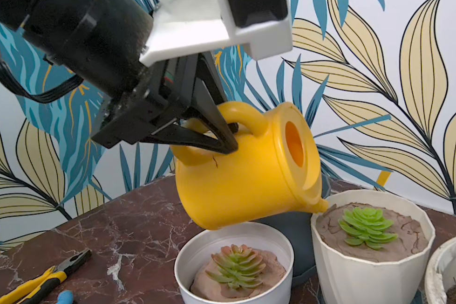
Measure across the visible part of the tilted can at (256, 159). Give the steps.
Actual span ≈ 14.0 cm
Opposite edges: (175, 173), (317, 150)
Apparent span = √((317 − 175)² + (173 − 150)²) = 144 px
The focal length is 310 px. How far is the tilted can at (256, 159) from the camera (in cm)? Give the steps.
Depth = focal length × actual span / apparent span = 310 × 14.0 / 144 = 30.1 cm
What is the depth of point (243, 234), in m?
0.401
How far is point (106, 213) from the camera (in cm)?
67.7
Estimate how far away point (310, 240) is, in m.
0.421
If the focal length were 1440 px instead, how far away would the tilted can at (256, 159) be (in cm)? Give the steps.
Depth = focal length × actual span / apparent span = 1440 × 14.0 / 144 = 140.0 cm
